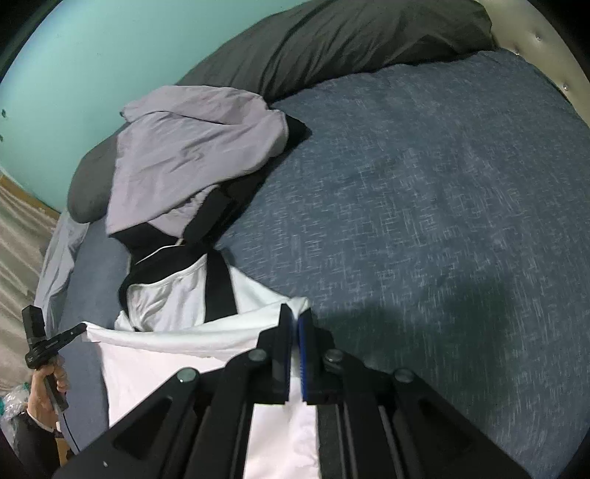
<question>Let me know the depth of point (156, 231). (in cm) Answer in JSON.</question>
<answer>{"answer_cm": 33.3}</answer>
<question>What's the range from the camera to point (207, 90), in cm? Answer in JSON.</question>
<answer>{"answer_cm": 39.7}</answer>
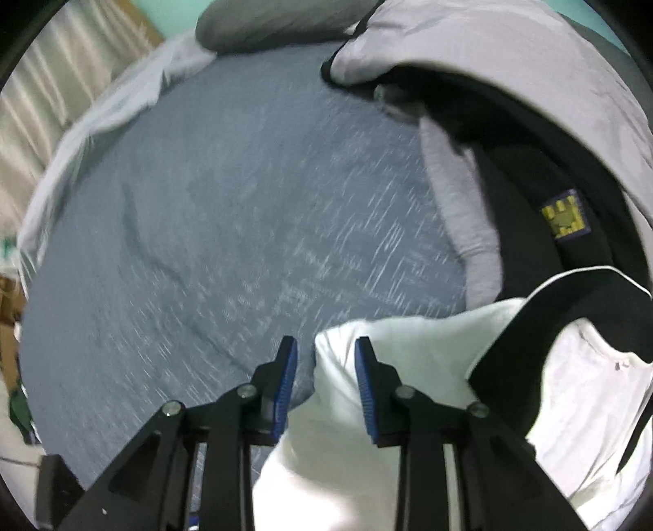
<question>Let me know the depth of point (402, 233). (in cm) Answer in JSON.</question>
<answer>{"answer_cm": 17.2}</answer>
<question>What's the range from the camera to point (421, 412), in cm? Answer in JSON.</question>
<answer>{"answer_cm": 6.7}</answer>
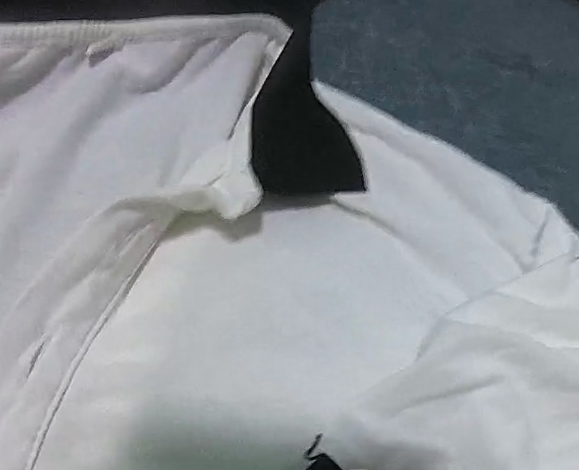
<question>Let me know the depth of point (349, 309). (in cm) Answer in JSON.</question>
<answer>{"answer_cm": 15.0}</answer>
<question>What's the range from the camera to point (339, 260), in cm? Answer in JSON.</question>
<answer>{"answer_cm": 16.5}</answer>
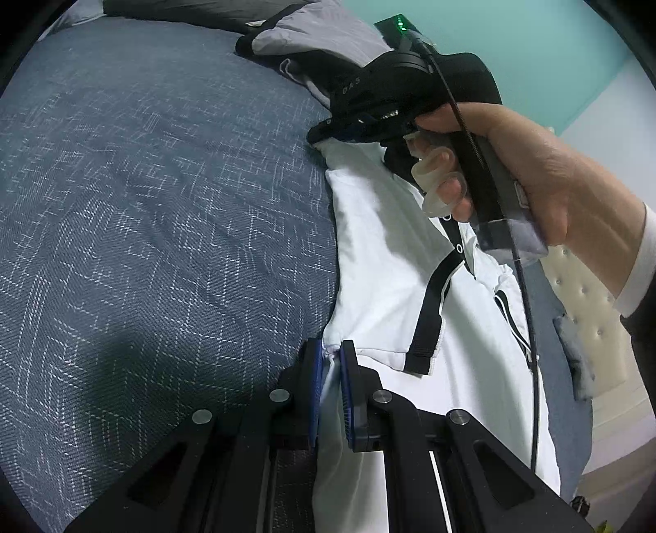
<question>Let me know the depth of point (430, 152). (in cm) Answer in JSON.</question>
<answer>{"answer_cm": 15.2}</answer>
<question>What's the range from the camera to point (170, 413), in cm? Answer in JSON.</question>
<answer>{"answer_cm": 7.7}</answer>
